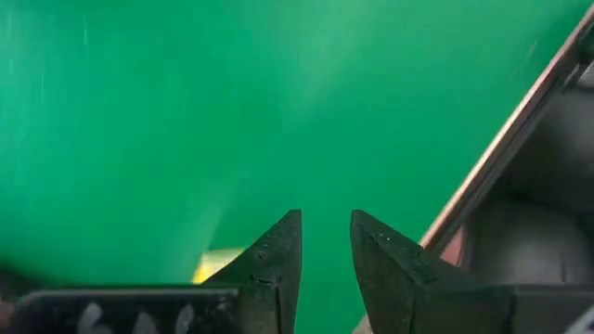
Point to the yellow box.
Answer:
[215, 263]

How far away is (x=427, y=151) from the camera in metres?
0.265

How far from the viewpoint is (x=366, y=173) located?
26.4 centimetres

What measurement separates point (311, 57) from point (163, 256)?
8.26 inches

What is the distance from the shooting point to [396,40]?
242 mm

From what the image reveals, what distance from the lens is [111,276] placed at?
260mm

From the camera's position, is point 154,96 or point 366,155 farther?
point 366,155

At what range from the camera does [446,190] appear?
276mm

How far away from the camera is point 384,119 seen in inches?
10.03

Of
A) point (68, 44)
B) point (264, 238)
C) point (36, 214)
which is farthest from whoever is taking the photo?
point (36, 214)

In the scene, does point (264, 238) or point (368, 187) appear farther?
point (368, 187)

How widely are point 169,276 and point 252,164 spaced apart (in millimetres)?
126

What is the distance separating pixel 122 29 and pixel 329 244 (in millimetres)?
240

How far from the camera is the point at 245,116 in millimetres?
242

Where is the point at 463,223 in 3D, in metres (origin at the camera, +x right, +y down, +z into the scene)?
(0.156, 0.051, 0.285)

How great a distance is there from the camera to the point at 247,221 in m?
0.262

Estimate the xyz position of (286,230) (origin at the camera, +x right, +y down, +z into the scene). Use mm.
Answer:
(-4, 17, 86)

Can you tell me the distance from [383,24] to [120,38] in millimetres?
201
